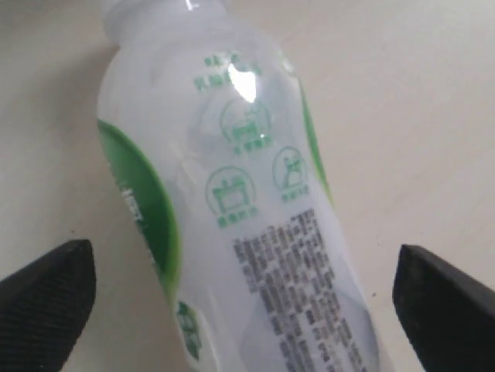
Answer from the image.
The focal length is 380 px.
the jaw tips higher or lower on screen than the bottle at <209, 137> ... lower
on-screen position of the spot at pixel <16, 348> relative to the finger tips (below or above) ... below
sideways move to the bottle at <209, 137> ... left by 1.1 centimetres
